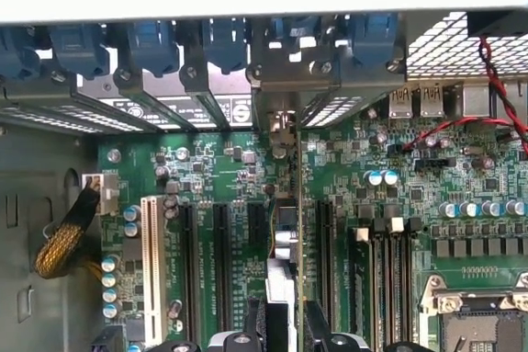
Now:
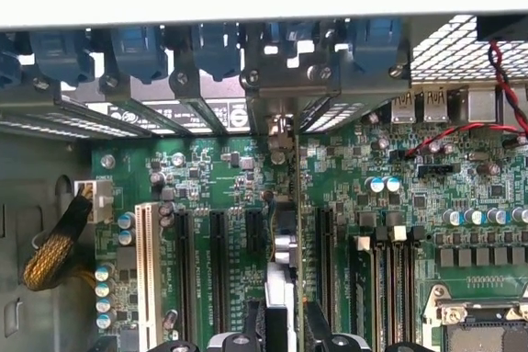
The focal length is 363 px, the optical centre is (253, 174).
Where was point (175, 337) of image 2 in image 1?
[180, 327]
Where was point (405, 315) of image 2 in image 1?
[402, 305]
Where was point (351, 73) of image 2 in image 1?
[350, 68]
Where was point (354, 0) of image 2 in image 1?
out of view
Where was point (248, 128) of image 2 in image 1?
[250, 123]
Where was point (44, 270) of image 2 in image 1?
[56, 258]
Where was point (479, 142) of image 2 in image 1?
[474, 137]
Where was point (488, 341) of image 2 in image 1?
[482, 329]
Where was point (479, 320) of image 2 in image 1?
[474, 309]
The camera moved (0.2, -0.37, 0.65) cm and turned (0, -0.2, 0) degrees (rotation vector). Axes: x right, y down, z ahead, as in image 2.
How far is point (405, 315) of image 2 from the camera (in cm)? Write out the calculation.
Same point in image 1: (402, 305)
Lens distortion: small
Corrected for the turn = (402, 305) rotated by (0, 0.2, 0) degrees = (403, 305)
Disparity in y = 305 - 315 = -10 px
Pixels from centre = 305 - 174 = 131 px
Depth = (focal length * move down - pixels from centre * move ahead) / disparity = (363 * (-0.37) - 131 * 0.65) / (-10) = (-134.31 - 85.15) / (-10) = -219.46 / (-10) = 21.9 cm
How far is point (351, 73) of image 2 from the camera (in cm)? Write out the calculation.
Same point in image 1: (350, 68)
Lens distortion: small
Corrected for the turn = (350, 68) rotated by (0, 0.2, 0) degrees = (351, 68)
Disparity in y = 68 - 73 = -5 px, too small to triangulate
Estimated depth: about 10.2 cm
